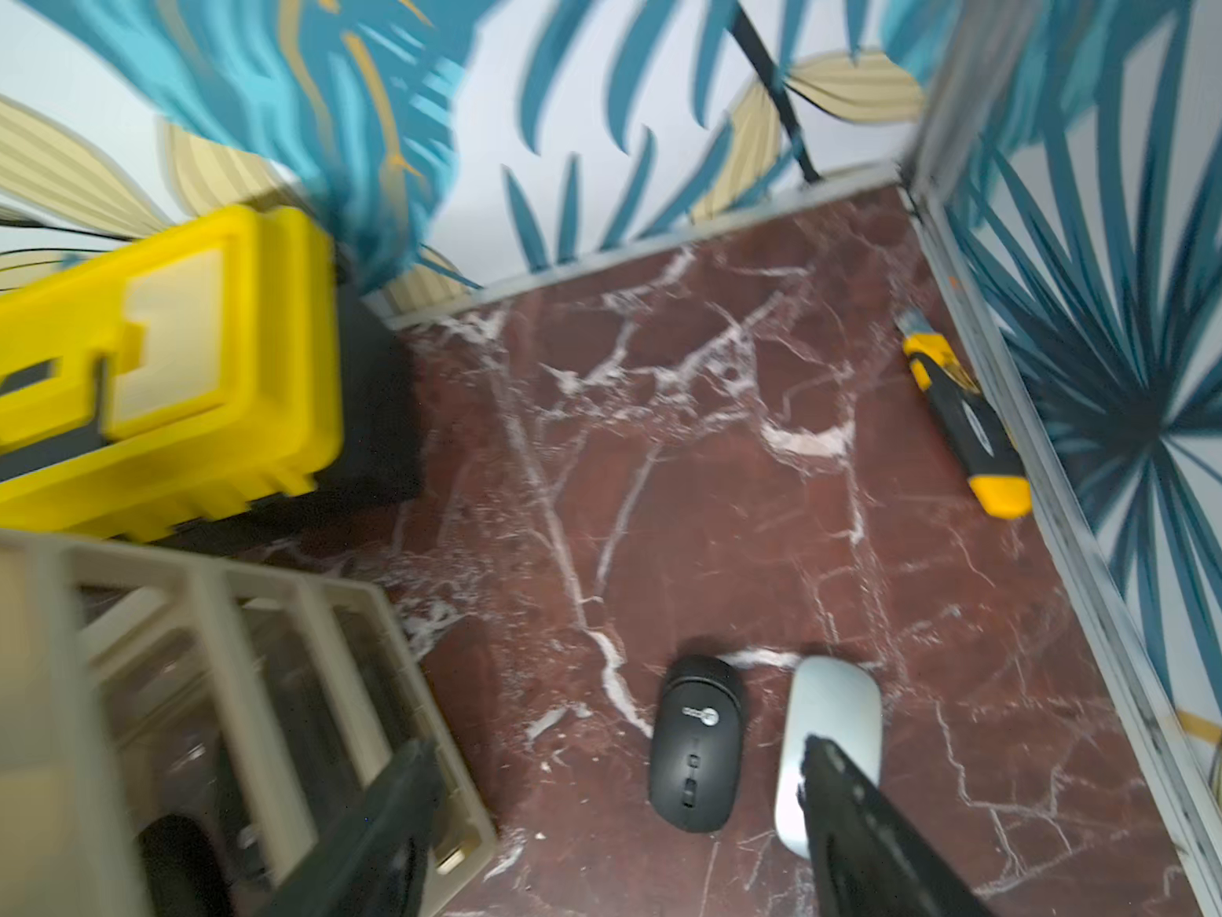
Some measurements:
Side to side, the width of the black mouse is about 2.2 inches.
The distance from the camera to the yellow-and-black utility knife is 14.5 inches.
